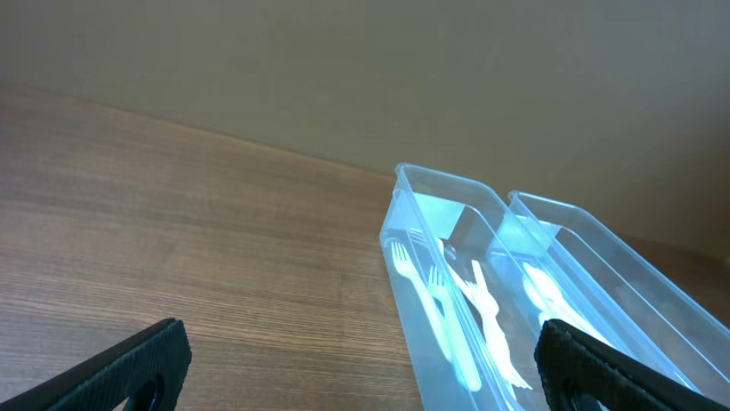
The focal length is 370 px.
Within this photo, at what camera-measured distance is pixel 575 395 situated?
8.2cm

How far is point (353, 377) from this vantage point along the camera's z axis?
289 millimetres

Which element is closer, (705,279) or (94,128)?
(94,128)

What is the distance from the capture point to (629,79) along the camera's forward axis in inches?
23.88

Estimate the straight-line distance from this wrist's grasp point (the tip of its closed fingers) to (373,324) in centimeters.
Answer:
26.0

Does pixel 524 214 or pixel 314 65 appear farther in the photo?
pixel 314 65

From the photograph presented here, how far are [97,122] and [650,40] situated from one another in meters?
0.828

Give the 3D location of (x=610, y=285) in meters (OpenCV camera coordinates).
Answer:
(0.306, 0.099, 0.458)

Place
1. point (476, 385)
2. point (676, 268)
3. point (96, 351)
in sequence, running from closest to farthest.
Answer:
point (476, 385) → point (96, 351) → point (676, 268)

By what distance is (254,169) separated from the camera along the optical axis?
1.720ft

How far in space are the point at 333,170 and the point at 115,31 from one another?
35.6 centimetres

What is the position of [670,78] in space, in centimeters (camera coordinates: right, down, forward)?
(50.8, -21.5, 61.2)

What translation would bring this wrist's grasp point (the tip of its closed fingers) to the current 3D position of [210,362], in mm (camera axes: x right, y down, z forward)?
(-110, 77, 167)

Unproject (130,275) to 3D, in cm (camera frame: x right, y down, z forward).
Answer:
(-19.5, 5.7, 30.3)

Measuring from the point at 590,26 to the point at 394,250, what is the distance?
0.466 meters

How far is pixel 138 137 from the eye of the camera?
0.496 meters

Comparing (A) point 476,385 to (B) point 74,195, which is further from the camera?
(B) point 74,195

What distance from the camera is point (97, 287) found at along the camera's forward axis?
0.284 m

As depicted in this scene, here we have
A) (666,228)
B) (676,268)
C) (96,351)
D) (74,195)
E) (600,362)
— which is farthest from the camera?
(666,228)

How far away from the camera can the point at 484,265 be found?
48.9 cm

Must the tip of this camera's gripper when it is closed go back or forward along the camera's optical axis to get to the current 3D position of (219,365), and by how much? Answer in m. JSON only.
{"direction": "forward", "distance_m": 0.167}

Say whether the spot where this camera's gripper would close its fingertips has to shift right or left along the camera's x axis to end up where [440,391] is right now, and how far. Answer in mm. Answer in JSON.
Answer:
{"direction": "right", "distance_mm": 55}

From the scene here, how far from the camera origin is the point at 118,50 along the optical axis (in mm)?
512

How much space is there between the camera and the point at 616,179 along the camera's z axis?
714mm

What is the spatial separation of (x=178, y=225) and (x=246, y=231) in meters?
0.067

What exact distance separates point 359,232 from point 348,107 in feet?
0.731

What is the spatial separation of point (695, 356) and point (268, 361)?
40.4 centimetres
